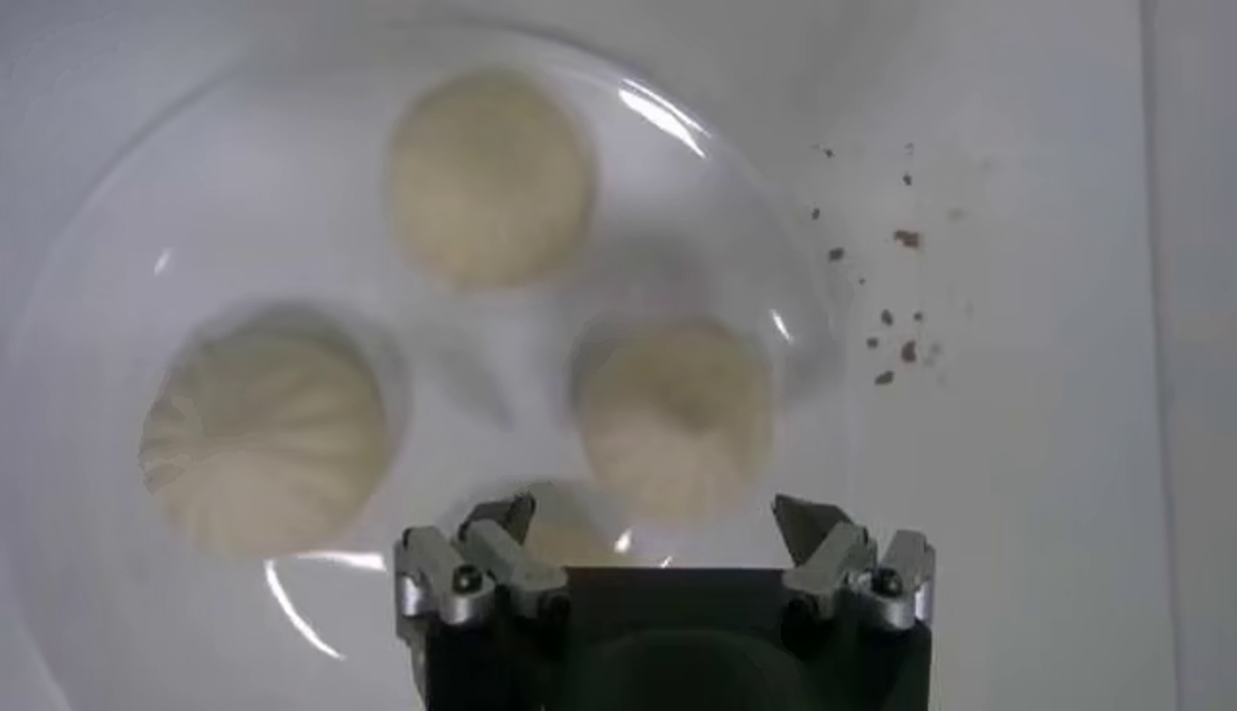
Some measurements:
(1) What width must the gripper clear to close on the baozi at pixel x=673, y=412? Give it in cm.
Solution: 8.6 centimetres
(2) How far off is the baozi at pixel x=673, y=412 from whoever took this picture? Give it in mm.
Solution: 280 millimetres
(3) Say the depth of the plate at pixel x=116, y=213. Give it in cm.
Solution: 22.3 centimetres
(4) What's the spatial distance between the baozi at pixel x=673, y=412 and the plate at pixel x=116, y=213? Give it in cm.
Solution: 22.0 centimetres
